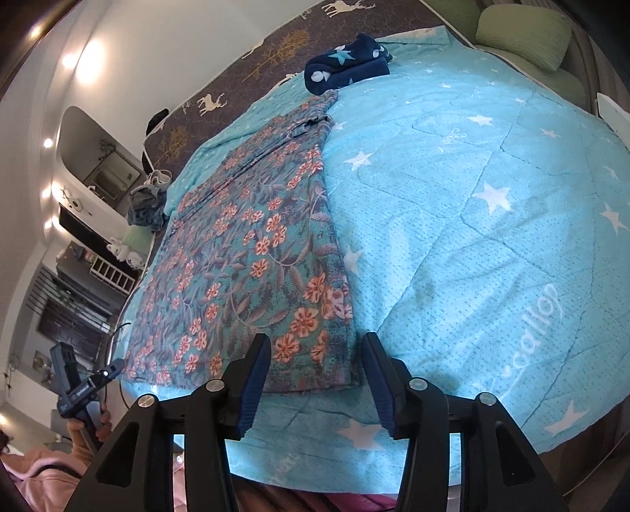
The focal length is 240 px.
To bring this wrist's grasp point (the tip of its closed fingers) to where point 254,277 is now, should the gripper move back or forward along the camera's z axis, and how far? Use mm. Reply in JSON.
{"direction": "forward", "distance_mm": 62}

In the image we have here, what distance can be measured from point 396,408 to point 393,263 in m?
0.08

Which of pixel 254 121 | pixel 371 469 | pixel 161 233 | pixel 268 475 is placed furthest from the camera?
pixel 161 233

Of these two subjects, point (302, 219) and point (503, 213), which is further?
point (302, 219)

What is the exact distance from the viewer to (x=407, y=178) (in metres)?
0.16

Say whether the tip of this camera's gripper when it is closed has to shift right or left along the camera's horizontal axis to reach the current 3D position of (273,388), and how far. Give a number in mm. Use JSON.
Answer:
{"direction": "left", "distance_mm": 26}

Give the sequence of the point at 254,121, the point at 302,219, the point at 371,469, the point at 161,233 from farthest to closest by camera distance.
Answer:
the point at 161,233
the point at 254,121
the point at 302,219
the point at 371,469

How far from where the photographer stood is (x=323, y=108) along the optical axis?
323mm

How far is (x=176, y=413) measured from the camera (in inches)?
2.44

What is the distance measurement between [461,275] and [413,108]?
9.59 inches

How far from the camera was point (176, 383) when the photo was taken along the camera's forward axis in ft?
0.62

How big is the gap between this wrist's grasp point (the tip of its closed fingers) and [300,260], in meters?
0.06

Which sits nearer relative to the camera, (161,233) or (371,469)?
(371,469)

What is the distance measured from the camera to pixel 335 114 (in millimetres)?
306

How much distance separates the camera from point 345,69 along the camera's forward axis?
387 millimetres

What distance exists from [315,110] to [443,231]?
1.030 ft

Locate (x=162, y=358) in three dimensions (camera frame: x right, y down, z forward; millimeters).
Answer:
(-174, 92, 225)

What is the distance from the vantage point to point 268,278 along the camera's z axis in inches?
7.11

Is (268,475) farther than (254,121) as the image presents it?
No

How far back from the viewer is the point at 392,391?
0.227 feet

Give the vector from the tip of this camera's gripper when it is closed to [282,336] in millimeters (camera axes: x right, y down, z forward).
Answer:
(-22, 0, 15)

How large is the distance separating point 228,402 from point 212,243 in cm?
24.0

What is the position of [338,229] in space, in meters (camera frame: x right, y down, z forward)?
(0.015, -0.032, 0.163)

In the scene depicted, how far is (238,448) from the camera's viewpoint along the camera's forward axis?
4.81 inches

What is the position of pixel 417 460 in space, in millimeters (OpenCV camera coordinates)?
(24, 44, 42)

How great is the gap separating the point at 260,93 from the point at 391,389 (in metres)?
1.29
